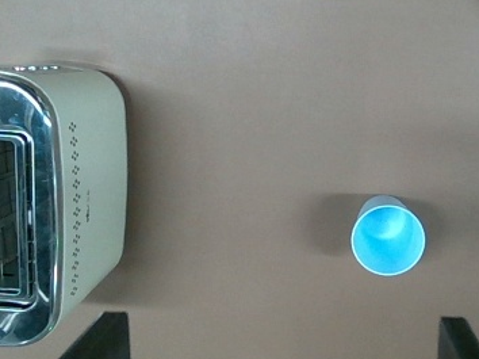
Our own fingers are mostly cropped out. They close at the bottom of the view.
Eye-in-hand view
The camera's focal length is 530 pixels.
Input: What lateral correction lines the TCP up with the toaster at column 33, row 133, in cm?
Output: Just about 23 centimeters left.
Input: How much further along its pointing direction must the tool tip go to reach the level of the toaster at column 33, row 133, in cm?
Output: Roughly 28 centimeters.
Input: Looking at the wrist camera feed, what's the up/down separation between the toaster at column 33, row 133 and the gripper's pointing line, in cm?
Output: I'd say 5 centimeters up.
